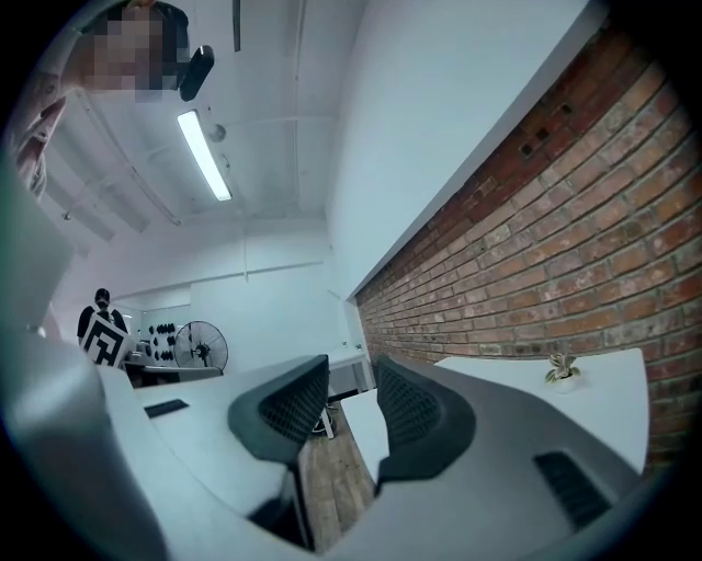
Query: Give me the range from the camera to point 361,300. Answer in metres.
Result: ~2.163 metres.
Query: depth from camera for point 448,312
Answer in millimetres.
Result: ~766 millimetres.
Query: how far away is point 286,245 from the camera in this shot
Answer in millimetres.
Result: ~2602 millimetres.
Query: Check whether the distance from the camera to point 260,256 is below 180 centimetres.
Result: Nope.
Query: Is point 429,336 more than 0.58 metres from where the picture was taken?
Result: Yep.
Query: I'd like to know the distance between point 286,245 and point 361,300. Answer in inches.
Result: ~60.4 inches.
